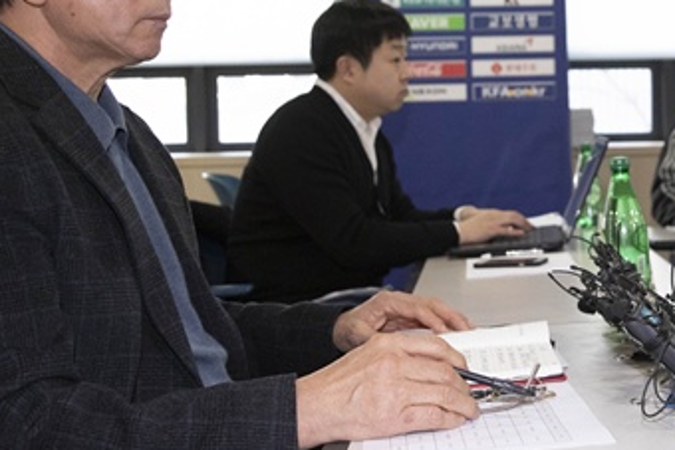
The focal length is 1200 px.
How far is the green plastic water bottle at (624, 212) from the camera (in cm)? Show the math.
Edges: (626, 157), (639, 274)
True size ≈ 23.1 cm
Size in the image = √((639 − 626)² + (274 − 157)²) = 118 px
Depth = focal length × true size ÷ size in the image = 1200 × 23.1 ÷ 118 = 234.9 cm
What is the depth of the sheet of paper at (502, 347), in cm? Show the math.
Edges: (440, 337), (548, 324)
True size ≈ 15.8 cm
Size in the image = √((548 − 440)² + (337 − 324)²) = 109 px
Depth = focal length × true size ÷ size in the image = 1200 × 15.8 ÷ 109 = 173.9 cm
